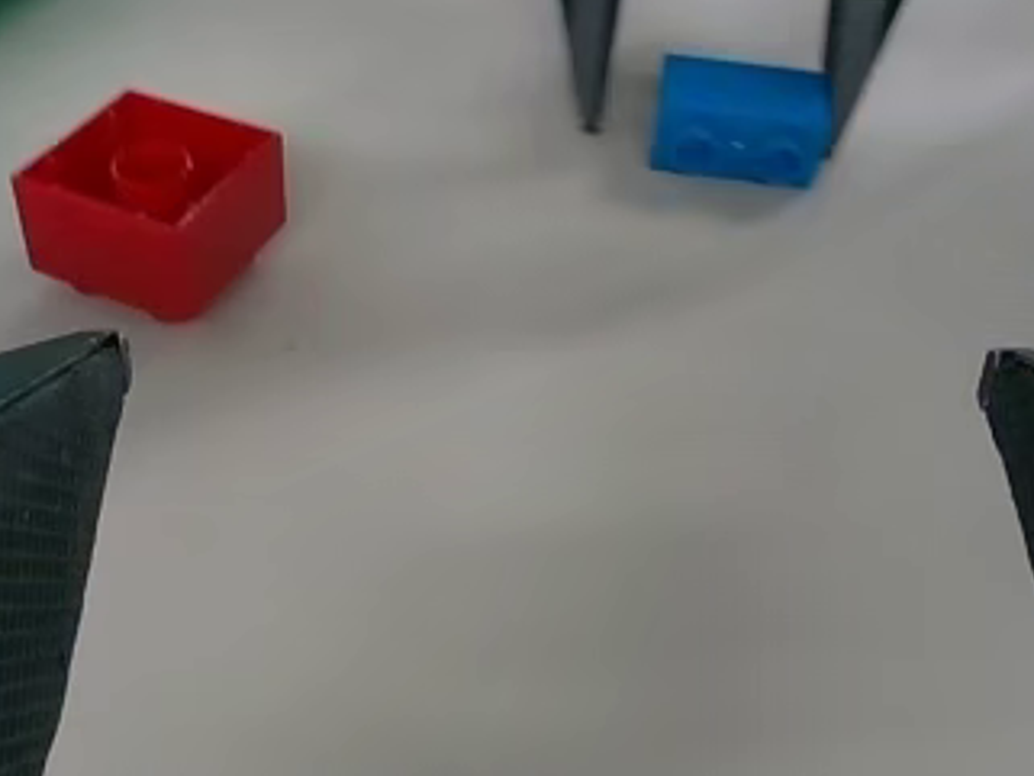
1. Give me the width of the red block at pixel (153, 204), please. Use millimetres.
38 millimetres
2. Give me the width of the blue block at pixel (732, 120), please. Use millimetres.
21 millimetres
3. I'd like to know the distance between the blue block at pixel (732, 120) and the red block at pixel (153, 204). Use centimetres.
10.4 centimetres
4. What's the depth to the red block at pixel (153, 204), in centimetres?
19.7 centimetres
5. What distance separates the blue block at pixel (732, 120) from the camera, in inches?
9.1 inches
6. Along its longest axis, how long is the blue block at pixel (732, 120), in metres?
0.031 metres
